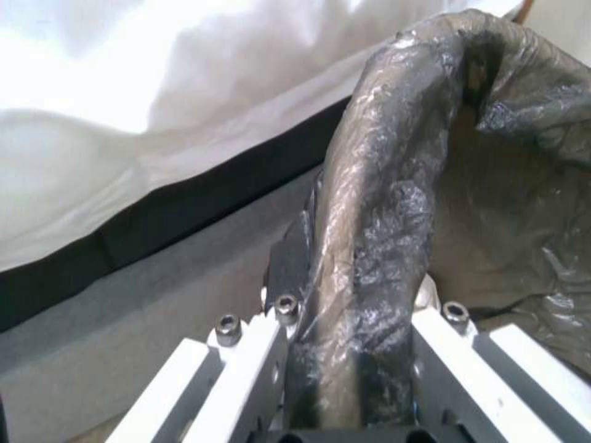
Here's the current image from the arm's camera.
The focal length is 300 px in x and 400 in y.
* **the spot at (126, 29) depth value:** 14.6cm.
* **depth of the spot at (29, 345):** 27.0cm.
* **more distant of the spot at (354, 306) / the spot at (382, 111):** The spot at (382, 111).
* **the spot at (285, 215) depth value:** 39.1cm.
* **the spot at (56, 310) or the spot at (146, 72) nearer camera:** The spot at (146, 72).
* **Distance (the spot at (29, 345), the spot at (56, 310)):** 2.8cm.
* **true distance the spot at (146, 72) to the spot at (354, 306):** 14.1cm.
